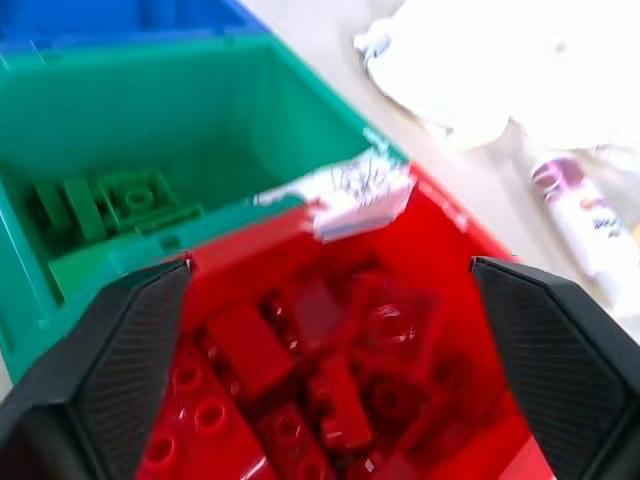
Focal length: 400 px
The camera sees the surface at (361, 454) at a depth of 14.5 centimetres.
The surface at (119, 334) appears at a camera distance of 6.2 centimetres.
Relative to the camera, the surface at (313, 225) sits at a depth of 15.1 centimetres.
In camera coordinates, the surface at (276, 425) has a depth of 14.3 centimetres.
Given the surface at (17, 247) and the surface at (411, 356), the farther one from the lens is the surface at (411, 356).
The surface at (361, 454) lies at a distance from the surface at (313, 225) of about 8.7 centimetres.
The surface at (363, 180) appears at a camera distance of 17.1 centimetres.
